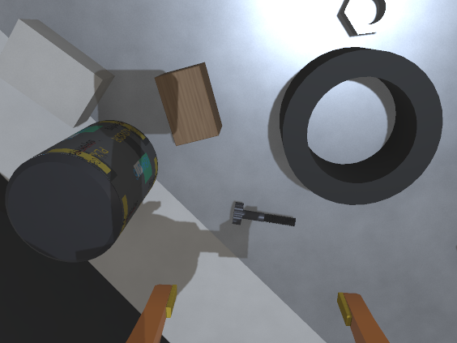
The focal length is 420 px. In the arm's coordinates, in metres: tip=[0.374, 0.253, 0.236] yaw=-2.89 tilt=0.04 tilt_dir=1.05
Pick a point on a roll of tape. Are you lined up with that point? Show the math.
Roll of tape: pixel (401, 144)
Where the gripper would land: (257, 154)
Offset right in the picture ≈ 0.107 m
Offset up in the picture ≈ 0.022 m
Picture right, in the arm's axes = (cos(yaw), sin(yaw)) = (cos(-2.89), sin(-2.89)) = (-0.969, -0.249)
Picture up, in the arm's axes = (-sin(yaw), cos(yaw)) = (0.249, -0.969)
Move = offset right * picture right + offset up * picture up = 0.107 * (-0.969, -0.249) + 0.022 * (0.249, -0.969) = (-0.098, -0.048) m
Target = tip + move = (0.374, 0.253) + (-0.098, -0.048) = (0.276, 0.205) m
Distance to move = sqrt((-0.098)^2 + (-0.048)^2) = 0.109 m
Lined up (within 0.02 m)? 0.109 >= 0.02, so no
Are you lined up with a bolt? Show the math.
Bolt: pixel (259, 216)
Where the gripper would land: (257, 154)
Offset right in the picture ≈ 0.005 m
Offset up in the picture ≈ -0.051 m
Picture right, in the arm's axes = (cos(yaw), sin(yaw)) = (cos(-2.89), sin(-2.89)) = (-0.969, -0.249)
Picture up, in the arm's axes = (-sin(yaw), cos(yaw)) = (0.249, -0.969)
Move = offset right * picture right + offset up * picture up = 0.005 * (-0.969, -0.249) + (-0.051) * (0.249, -0.969) = (-0.018, 0.048) m
Target = tip + move = (0.374, 0.253) + (-0.018, 0.048) = (0.356, 0.301) m
Distance to move = sqrt((-0.018)^2 + 0.048^2) = 0.051 m
Lined up (within 0.02 m)? 0.051 >= 0.02, so no
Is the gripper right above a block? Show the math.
Block: pixel (190, 104)
Where the gripper would land: (257, 154)
Offset right in the picture ≈ -0.052 m
Offset up in the picture ≈ 0.045 m
Picture right, in the arm's axes = (cos(yaw), sin(yaw)) = (cos(-2.89), sin(-2.89)) = (-0.969, -0.249)
Picture up, in the arm's axes = (-sin(yaw), cos(yaw)) = (0.249, -0.969)
Move = offset right * picture right + offset up * picture up = -0.052 * (-0.969, -0.249) + 0.045 * (0.249, -0.969) = (0.062, -0.031) m
Target = tip + move = (0.374, 0.253) + (0.062, -0.031) = (0.436, 0.222) m
Distance to move = sqrt(0.062^2 + (-0.031)^2) = 0.069 m
Lined up (within 0.02 m)? 0.069 >= 0.02, so no
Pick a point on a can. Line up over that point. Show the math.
Can: pixel (82, 190)
Where the gripper would land: (257, 154)
Offset right in the picture ≈ -0.106 m
Offset up in the picture ≈ 0.002 m
Picture right, in the arm's axes = (cos(yaw), sin(yaw)) = (cos(-2.89), sin(-2.89)) = (-0.969, -0.249)
Picture up, in the arm's axes = (-sin(yaw), cos(yaw)) = (0.249, -0.969)
Move = offset right * picture right + offset up * picture up = -0.106 * (-0.969, -0.249) + 0.002 * (0.249, -0.969) = (0.103, 0.024) m
Target = tip + move = (0.374, 0.253) + (0.103, 0.024) = (0.477, 0.277) m
Distance to move = sqrt(0.103^2 + 0.024^2) = 0.106 m
Already lined up (within 0.02 m)? 0.106 >= 0.02, so no
